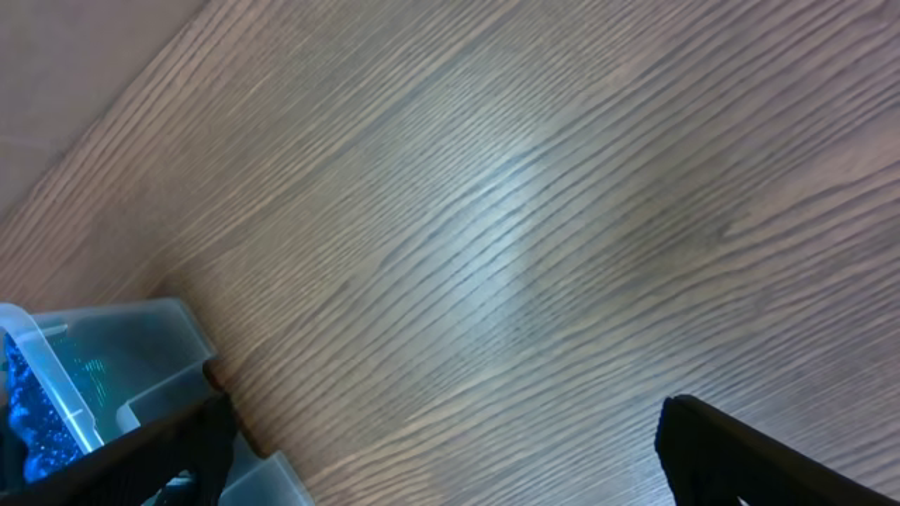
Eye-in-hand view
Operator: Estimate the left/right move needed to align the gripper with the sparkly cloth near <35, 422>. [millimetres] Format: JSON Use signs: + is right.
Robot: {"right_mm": -276}
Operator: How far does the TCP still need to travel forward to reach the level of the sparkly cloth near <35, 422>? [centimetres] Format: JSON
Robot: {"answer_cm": 15.5}
